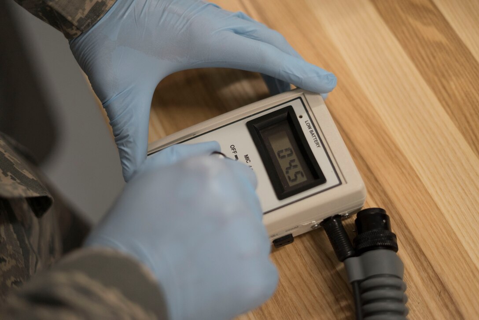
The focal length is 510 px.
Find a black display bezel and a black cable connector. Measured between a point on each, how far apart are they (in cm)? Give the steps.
Black display bezel: pixel (300, 145), depth ≈ 35.8 cm
Black cable connector: pixel (338, 237), depth ≈ 34.0 cm
Difference in the image plane ≈ 6.7 cm
Depth difference = 35.8 − 34.0 = 1.8 cm
Total distance = √(difference in the image plane² + depth difference²) = √(6.7² + 1.8²) = 6.9 cm
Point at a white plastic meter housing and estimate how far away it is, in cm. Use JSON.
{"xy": [286, 160], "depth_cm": 35.6}
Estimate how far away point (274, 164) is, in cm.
35.4
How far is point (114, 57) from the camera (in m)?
0.377
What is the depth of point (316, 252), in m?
0.356
